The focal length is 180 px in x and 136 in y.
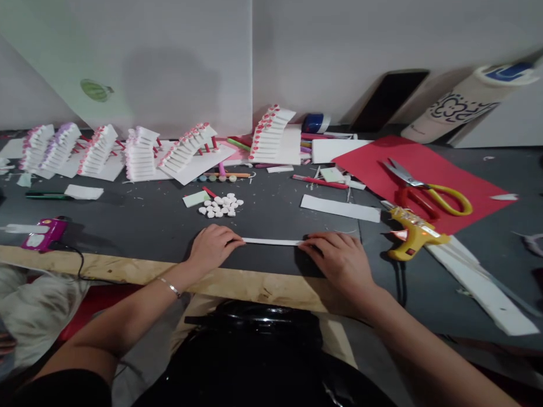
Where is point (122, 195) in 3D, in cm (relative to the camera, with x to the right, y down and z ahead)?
(-39.5, -2.9, 40.1)

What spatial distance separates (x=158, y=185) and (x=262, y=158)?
0.956 feet

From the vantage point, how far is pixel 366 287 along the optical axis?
0.333m

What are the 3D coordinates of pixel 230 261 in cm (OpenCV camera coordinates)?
(-8.4, 16.0, 36.7)

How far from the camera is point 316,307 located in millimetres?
369

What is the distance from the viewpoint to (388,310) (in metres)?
0.323

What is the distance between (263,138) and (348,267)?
40.4 centimetres

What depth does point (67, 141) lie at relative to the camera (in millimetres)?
393

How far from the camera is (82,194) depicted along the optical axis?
13.72 inches

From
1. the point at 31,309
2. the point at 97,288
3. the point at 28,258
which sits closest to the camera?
the point at 28,258

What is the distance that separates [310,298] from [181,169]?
46.2 centimetres

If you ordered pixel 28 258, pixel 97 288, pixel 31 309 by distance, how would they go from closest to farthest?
pixel 28 258 < pixel 31 309 < pixel 97 288

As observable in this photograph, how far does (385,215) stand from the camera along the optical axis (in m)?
0.483

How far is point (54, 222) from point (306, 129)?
72.8 cm

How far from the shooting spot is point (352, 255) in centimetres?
36.0

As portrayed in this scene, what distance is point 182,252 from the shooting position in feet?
1.173

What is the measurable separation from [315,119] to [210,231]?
1.542ft

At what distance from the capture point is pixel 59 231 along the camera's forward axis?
318mm

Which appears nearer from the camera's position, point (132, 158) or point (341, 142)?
point (132, 158)

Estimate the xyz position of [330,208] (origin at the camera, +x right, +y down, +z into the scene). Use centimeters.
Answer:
(12.0, 1.7, 46.7)

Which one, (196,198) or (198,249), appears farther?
(196,198)

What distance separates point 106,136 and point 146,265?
467mm
